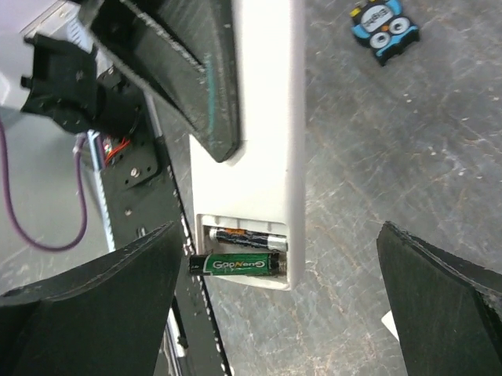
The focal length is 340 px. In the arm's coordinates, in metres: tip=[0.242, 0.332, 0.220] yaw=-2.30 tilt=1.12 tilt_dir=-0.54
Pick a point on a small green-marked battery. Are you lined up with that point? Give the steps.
Small green-marked battery: at (230, 264)
Going straight down, the gripper lands at: (279, 227)
Error right in the picture ≈ -0.024 m
Error up in the picture ≈ -0.017 m
Picture right, in the arm's axes = (cos(yaw), sin(yaw)) = (cos(-2.30), sin(-2.30)) = (-0.666, -0.746)
Picture up, in the arm's axes = (-sin(yaw), cos(yaw)) = (0.746, -0.666)
Move = error right × picture right + error up × picture up = -0.024 × (-0.666, -0.746) + (-0.017) × (0.746, -0.666) = (0.003, 0.029) m
Goal = tip + move = (0.242, 0.332) + (0.003, 0.029) = (0.245, 0.361) m
Distance to move = √(0.003² + 0.029²) = 0.029 m
Lined up (within 0.02 m)? 0.029 ≥ 0.02, so no
